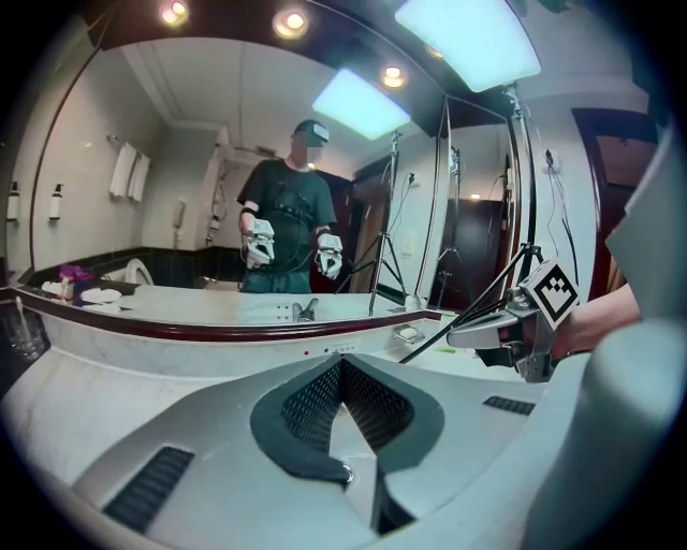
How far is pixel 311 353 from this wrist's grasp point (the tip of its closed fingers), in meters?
0.306

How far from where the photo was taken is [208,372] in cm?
24.9

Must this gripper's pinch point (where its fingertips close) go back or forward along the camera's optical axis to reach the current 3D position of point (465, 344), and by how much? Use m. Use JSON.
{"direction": "forward", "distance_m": 0.064}

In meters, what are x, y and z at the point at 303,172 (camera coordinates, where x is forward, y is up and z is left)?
(0.798, 0.553, 0.208)

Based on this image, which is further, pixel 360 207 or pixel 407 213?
pixel 360 207

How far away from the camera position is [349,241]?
2.104 meters

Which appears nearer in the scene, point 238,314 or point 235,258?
point 238,314

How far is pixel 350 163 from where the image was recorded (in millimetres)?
1860

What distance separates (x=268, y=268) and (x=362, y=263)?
522 mm

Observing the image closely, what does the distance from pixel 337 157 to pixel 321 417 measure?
7.473ft

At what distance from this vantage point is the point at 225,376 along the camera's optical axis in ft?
0.881

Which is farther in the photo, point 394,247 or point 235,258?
point 235,258

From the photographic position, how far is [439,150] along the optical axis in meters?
0.835

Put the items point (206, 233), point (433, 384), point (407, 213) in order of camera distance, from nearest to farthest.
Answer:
point (433, 384) → point (407, 213) → point (206, 233)

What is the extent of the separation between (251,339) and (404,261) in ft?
3.201

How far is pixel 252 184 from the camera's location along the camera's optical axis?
727 millimetres

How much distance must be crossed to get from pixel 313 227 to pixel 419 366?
33.17 inches

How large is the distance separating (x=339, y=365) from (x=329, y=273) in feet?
1.849

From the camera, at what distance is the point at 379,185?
1800mm

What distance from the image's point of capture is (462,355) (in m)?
0.502

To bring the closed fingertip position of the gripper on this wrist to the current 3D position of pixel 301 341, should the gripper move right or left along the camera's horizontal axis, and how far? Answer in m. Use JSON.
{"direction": "left", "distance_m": 0.097}

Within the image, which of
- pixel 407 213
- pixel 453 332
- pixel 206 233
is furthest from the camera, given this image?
pixel 206 233

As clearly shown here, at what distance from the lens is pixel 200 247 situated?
1396 mm

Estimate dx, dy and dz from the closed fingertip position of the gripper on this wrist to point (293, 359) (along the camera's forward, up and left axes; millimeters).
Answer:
(234, -151, 119)

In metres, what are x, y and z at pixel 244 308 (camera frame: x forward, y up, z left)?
(0.628, -0.158, 0.417)

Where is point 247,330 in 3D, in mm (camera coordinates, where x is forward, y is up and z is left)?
(283, -115, 184)

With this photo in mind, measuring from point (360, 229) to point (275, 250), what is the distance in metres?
1.462
